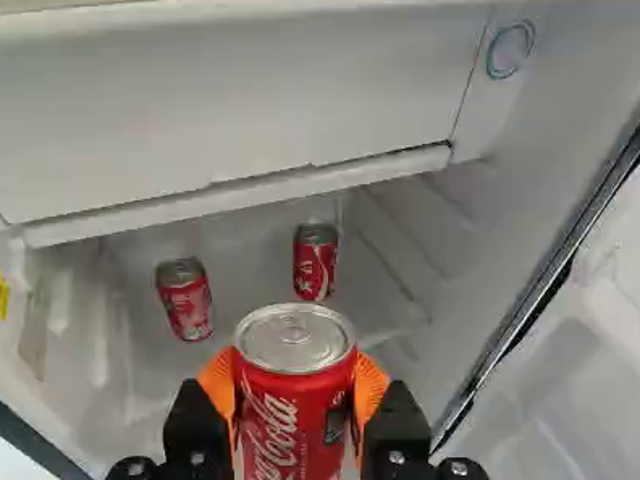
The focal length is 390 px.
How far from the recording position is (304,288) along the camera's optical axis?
529 millimetres

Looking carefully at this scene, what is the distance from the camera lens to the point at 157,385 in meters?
0.429

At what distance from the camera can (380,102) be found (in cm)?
28.9

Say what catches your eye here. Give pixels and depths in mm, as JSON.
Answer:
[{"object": "red drink can", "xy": [293, 442], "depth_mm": 166}]

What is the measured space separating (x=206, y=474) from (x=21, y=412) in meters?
0.200

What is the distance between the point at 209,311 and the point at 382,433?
0.369m

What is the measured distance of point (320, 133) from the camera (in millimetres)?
283

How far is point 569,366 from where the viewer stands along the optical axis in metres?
0.285

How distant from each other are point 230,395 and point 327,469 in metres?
0.072

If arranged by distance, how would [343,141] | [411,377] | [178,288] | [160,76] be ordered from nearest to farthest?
[160,76] < [343,141] < [178,288] < [411,377]

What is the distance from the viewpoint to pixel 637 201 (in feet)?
0.685

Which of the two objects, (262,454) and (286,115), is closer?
(262,454)

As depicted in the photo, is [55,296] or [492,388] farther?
[492,388]

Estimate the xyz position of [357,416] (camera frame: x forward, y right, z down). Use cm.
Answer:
(14.2, 1.5, 6.8)

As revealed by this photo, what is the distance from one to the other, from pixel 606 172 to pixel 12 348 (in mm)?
415

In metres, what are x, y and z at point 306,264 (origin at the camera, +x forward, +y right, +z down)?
(0.500, -0.018, 0.032)

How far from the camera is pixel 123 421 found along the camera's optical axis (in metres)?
0.367

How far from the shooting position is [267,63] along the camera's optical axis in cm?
23.3
